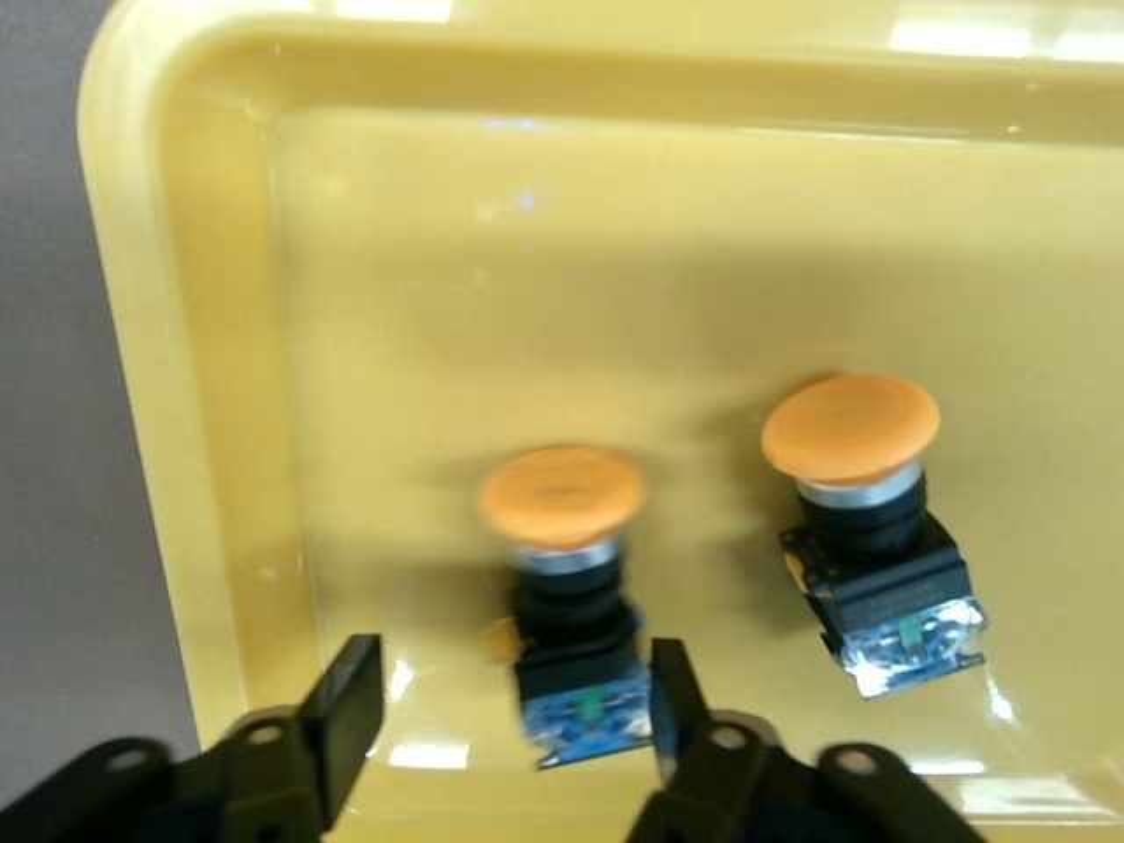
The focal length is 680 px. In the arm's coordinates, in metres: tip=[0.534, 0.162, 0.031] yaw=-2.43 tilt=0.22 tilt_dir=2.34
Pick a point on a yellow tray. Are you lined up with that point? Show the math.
Yellow tray: at (418, 237)
Spot straight below the gripper: (522, 654)
Offset right in the image ≈ -0.022 m
Offset up in the image ≈ 0.100 m
Image right, in the arm's axes = (cos(yaw), sin(yaw)) = (cos(-2.43), sin(-2.43)) = (-0.757, -0.653)
Image up, in the arm's axes = (-sin(yaw), cos(yaw)) = (0.653, -0.757)
Move = offset right × image right + offset up × image up = -0.022 × (-0.757, -0.653) + 0.100 × (0.653, -0.757) = (0.082, -0.061) m
Goal = tip + move = (0.534, 0.162) + (0.082, -0.061) = (0.616, 0.101) m
Length of the move = √(0.082² + (-0.061)²) = 0.102 m
Lined up (within 0.02 m)? 0.102 ≥ 0.02, so no
